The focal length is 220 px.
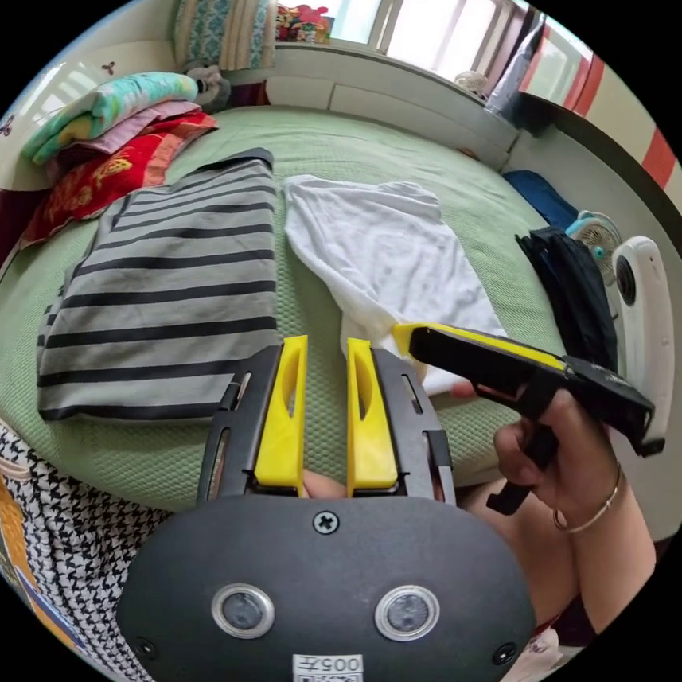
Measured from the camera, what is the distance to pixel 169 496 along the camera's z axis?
161 millimetres

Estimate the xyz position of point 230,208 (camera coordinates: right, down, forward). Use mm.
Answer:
(-138, -171, 235)

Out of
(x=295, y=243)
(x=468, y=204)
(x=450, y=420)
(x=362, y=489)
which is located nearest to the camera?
(x=362, y=489)

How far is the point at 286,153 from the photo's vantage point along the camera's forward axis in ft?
1.57

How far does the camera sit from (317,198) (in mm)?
317

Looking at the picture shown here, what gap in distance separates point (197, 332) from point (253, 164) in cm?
29.1

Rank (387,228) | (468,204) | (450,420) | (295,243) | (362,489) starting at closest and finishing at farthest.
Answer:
(362,489) → (450,420) → (295,243) → (387,228) → (468,204)

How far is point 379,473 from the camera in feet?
0.21

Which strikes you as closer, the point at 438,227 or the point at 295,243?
the point at 295,243

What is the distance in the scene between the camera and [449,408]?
25.7 cm

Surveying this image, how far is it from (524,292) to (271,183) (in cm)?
55.0

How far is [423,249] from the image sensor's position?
361mm

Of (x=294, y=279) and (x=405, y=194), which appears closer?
(x=294, y=279)

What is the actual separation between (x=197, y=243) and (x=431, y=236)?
38.8 cm

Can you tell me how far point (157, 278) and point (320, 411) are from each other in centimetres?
23.0

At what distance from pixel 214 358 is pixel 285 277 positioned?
0.447 feet

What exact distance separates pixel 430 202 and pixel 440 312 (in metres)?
0.26

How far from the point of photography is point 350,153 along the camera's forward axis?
1.769ft

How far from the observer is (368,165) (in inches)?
19.91

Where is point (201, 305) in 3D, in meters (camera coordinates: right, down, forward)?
(-0.141, -0.038, 0.198)

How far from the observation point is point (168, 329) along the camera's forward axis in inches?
7.18

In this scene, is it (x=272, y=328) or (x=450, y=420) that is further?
(x=450, y=420)

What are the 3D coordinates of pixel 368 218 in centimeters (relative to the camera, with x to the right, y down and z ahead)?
(4.8, -21.1, 35.2)
